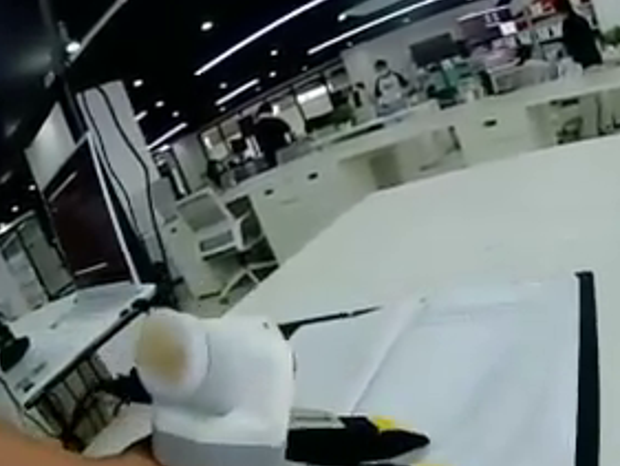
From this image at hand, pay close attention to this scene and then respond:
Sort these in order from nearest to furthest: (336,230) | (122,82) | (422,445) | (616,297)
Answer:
(422,445) → (616,297) → (336,230) → (122,82)

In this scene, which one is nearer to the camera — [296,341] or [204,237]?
[296,341]

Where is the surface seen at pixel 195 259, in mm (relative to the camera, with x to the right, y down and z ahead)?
(-911, 190, 3615)

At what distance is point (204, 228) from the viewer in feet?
11.615

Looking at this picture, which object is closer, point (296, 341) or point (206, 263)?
point (296, 341)

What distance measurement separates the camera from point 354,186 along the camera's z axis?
293.7 centimetres

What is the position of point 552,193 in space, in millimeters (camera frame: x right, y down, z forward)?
(403, -77, 708)

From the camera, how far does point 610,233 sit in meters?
0.486

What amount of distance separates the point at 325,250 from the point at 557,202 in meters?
0.463

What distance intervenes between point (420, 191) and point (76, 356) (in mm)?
839

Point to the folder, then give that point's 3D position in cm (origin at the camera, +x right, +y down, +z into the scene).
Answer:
[579,418], at (17.8, 12.2, 25.6)

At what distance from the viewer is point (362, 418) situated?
29.4 centimetres

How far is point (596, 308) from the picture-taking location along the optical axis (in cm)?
36.3

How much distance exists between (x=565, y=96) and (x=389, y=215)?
1645 millimetres

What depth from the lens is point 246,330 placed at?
0.690 ft

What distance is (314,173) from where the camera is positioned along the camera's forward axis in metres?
2.940

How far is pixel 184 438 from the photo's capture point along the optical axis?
0.190m

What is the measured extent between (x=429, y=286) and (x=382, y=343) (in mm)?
139
